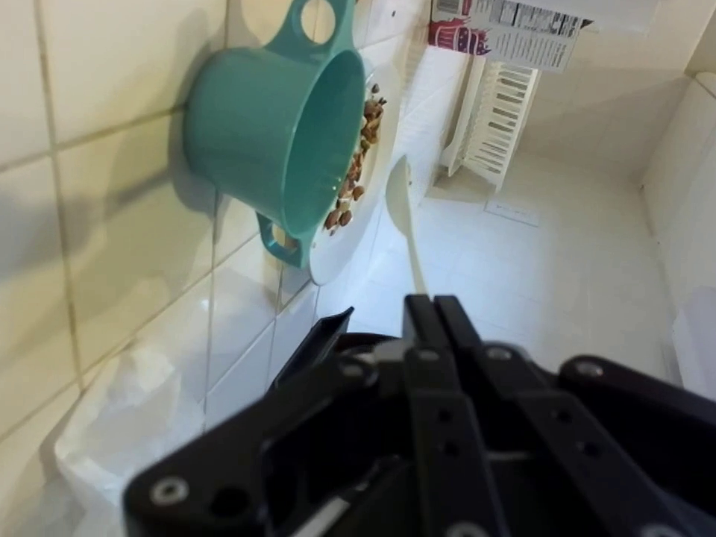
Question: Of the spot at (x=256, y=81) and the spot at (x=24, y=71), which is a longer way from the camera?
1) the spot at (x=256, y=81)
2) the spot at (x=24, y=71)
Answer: 1) the spot at (x=256, y=81)

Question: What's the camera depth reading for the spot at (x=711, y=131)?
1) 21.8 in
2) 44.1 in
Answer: 2) 44.1 in

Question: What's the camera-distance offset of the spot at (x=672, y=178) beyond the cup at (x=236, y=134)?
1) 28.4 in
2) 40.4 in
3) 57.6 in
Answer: 2) 40.4 in

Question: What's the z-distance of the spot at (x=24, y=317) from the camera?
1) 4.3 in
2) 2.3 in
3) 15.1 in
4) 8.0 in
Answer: 4) 8.0 in

